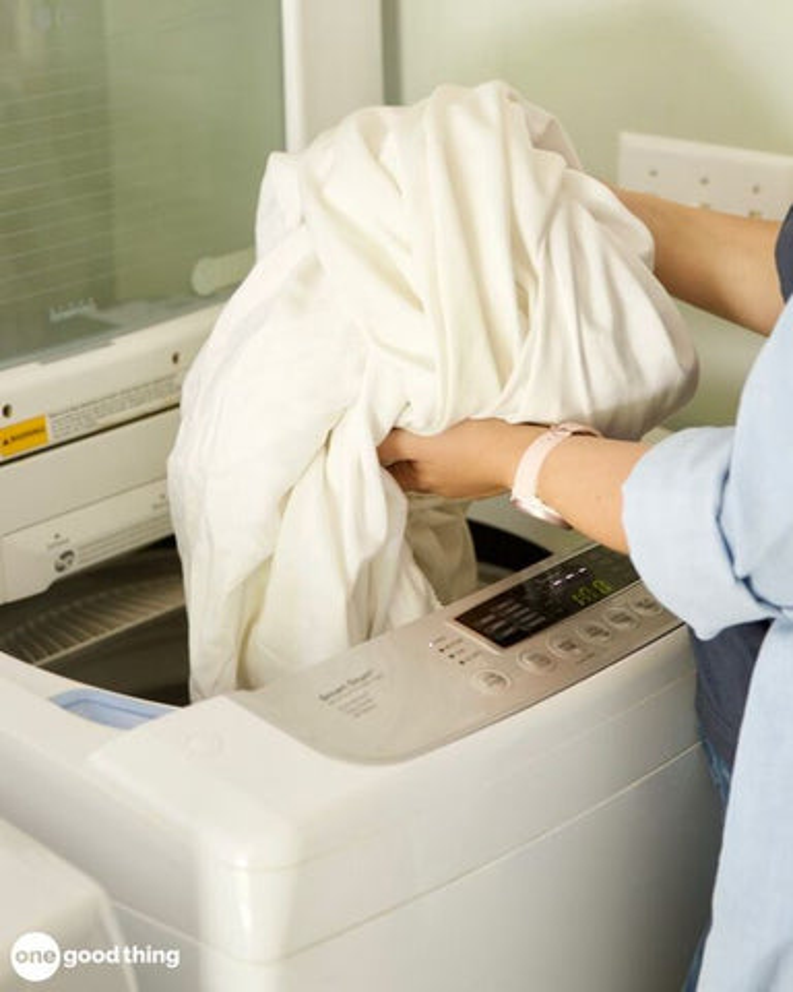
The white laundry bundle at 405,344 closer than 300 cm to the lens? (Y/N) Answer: Y
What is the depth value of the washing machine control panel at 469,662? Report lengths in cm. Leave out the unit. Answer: 200.5
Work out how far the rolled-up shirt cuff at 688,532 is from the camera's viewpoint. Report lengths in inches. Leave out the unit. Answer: 72.6
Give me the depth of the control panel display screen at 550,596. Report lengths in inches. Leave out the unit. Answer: 83.1
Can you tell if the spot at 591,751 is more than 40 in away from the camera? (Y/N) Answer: Y
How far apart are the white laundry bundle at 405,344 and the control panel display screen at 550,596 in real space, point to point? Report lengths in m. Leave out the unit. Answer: 0.240
